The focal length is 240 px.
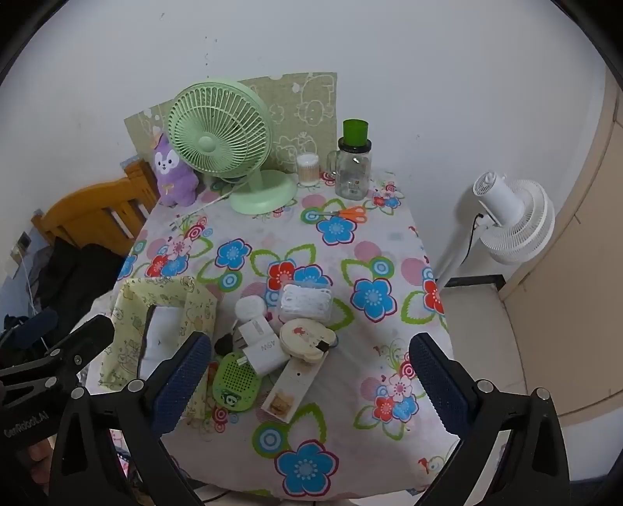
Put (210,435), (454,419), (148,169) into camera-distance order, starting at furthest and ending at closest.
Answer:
(148,169) > (210,435) > (454,419)

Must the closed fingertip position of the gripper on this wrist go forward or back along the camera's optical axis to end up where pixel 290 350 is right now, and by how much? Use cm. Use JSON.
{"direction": "forward", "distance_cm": 18.4}

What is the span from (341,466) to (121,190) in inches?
35.96

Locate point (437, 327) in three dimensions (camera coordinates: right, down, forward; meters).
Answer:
(0.215, 0.103, 0.354)

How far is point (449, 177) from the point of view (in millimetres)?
635

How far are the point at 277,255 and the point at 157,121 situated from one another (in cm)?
51.7

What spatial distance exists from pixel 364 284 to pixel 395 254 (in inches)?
3.84

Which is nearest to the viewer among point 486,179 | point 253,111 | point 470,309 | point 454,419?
point 454,419

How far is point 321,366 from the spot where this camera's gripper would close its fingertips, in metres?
0.23

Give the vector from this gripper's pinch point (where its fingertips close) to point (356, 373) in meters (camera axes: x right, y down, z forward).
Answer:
(0.068, 0.121, 0.196)

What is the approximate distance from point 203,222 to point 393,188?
0.49 m

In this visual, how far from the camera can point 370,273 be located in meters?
0.43

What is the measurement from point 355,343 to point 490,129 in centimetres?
71.4

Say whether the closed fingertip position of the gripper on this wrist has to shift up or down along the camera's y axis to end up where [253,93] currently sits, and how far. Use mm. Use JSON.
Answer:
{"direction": "up", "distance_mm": 317}

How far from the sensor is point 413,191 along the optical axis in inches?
27.24

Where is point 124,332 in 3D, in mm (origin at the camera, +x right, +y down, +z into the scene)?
(-311, 110, 302)

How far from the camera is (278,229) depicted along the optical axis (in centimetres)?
50.8

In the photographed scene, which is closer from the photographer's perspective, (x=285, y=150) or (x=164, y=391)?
(x=164, y=391)

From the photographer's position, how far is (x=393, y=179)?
0.60 metres

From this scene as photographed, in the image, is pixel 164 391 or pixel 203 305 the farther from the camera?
pixel 203 305

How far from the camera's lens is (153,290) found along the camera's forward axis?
343 mm

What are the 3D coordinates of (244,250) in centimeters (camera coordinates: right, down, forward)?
(-13.5, -3.4, 48.0)

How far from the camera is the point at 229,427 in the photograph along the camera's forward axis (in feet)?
0.92

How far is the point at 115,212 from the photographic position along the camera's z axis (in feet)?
2.30

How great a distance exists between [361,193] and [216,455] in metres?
0.59

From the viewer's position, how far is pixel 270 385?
0.32 m

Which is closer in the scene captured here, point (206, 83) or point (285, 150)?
point (206, 83)
